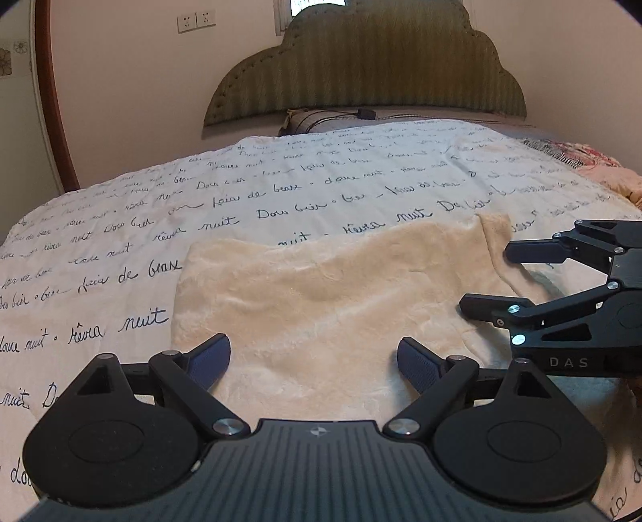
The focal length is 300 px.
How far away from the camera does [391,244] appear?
20.1 centimetres

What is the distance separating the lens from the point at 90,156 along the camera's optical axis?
1066 millimetres

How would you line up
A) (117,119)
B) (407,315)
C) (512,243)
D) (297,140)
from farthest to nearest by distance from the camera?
(117,119), (297,140), (512,243), (407,315)

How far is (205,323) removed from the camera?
0.540ft

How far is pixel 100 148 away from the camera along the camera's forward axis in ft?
3.492

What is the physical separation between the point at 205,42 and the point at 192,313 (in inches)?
54.05

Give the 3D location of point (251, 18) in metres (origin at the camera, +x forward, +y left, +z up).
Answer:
(0.966, 0.300, 1.128)

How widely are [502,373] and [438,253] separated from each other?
5.09 inches

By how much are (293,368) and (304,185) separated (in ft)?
0.949

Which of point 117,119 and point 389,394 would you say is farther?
point 117,119

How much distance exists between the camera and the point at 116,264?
266 mm

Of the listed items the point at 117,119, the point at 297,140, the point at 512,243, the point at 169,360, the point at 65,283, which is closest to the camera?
the point at 169,360

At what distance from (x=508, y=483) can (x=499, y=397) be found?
0.032 meters

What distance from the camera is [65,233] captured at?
33.6 centimetres

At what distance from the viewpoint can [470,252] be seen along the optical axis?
20.1cm

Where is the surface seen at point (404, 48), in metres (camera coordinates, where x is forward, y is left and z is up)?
(1.160, -0.438, 1.116)

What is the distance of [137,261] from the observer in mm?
268

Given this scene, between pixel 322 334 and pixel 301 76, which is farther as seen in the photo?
pixel 301 76

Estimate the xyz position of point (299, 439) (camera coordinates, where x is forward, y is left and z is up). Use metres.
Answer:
(0.059, 0.004, -0.038)

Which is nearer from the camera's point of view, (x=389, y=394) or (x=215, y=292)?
(x=389, y=394)

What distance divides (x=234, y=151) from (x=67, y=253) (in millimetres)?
373

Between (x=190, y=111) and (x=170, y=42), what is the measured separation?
1.209ft

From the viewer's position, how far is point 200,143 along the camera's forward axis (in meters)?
1.240
